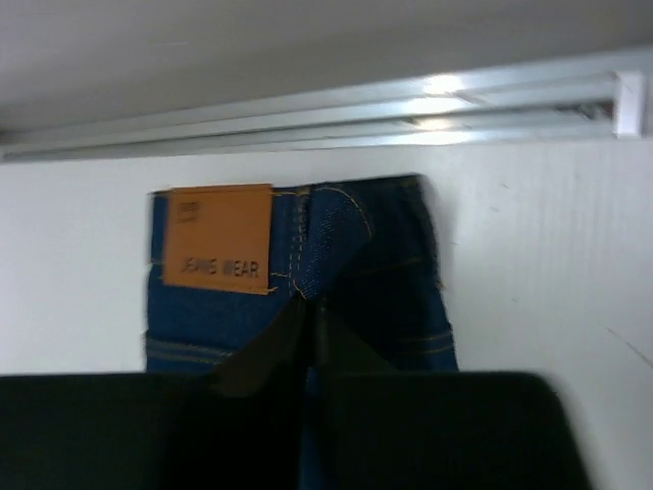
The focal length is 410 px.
Query: Estimate the distance from the camera to pixel x=154, y=107.
Result: Approximately 325 mm.
Query: Pixel x=197, y=193 vs pixel x=497, y=169: how much deeper into the scene is the first?
Result: Approximately 44 mm.
Query: distance camera pixel x=367, y=137
Result: Approximately 231 mm.
Query: Report the point-to-point distance between pixel x=395, y=419 and pixel x=497, y=169.
Result: Approximately 181 mm.
